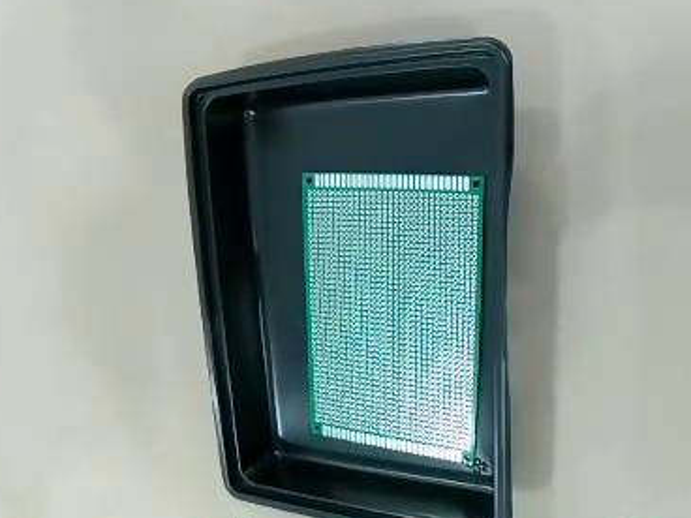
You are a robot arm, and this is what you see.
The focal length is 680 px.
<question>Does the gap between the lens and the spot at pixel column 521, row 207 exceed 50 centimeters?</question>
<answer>no</answer>
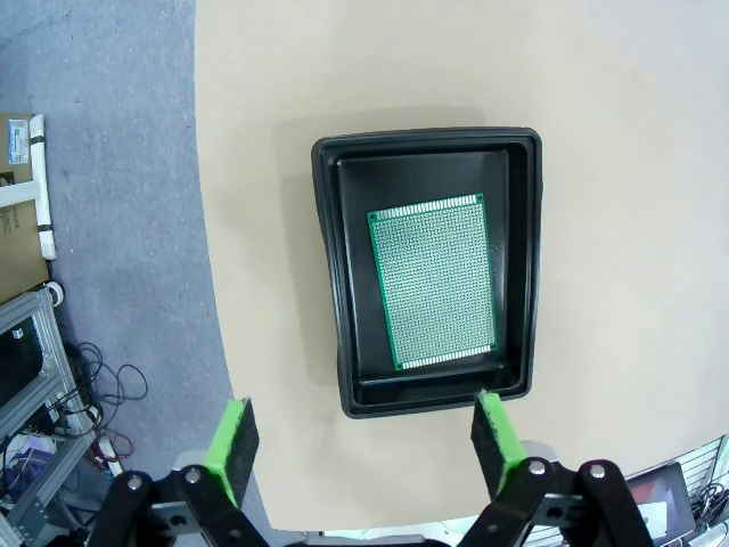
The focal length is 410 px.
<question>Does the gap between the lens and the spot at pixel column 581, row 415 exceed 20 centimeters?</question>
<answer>yes</answer>
